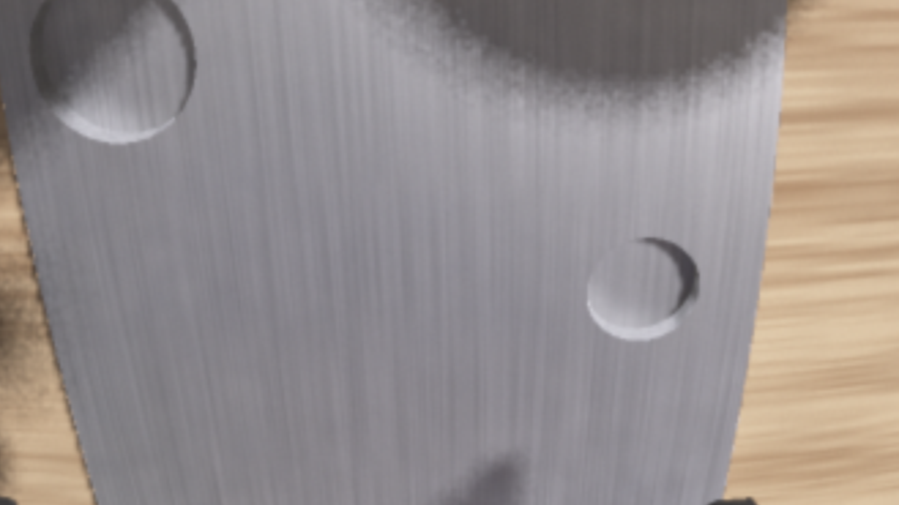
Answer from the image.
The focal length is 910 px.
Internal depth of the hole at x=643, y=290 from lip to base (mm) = 5
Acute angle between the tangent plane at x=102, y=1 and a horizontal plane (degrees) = 0
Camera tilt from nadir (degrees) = 26
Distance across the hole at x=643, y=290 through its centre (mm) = 23
